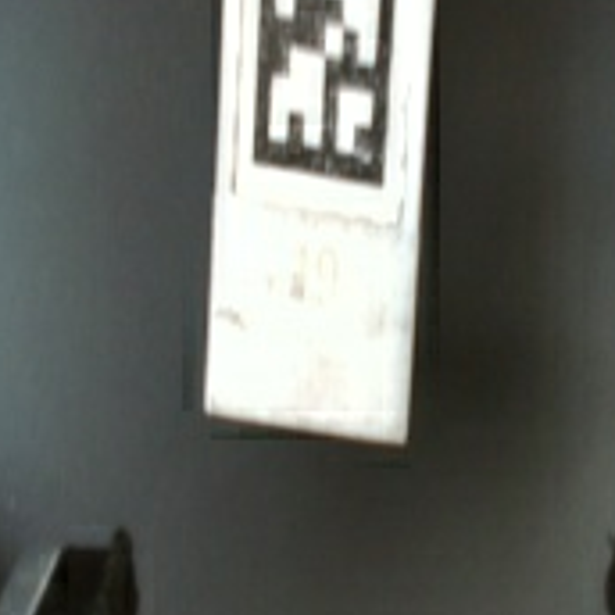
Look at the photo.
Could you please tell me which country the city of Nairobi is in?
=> Kenya
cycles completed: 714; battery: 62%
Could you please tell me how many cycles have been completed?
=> 714 cycles
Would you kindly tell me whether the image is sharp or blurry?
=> It is rather blurry and low in detail.
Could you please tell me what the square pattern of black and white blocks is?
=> A fiducial marker tag
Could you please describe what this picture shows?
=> A white rectangular piece with a black-and-white square marker on it lies against a plain dark grey background, with parts of dark objects, probably the gripper, at the lower edges.
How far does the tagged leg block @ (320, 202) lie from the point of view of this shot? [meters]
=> Approximately 0.084 m.
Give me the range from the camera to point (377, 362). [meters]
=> 0.085 m or so.
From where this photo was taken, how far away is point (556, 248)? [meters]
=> Estimated at 0.116 m.
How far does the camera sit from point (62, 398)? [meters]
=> It's roughly 0.115 m from the lens.
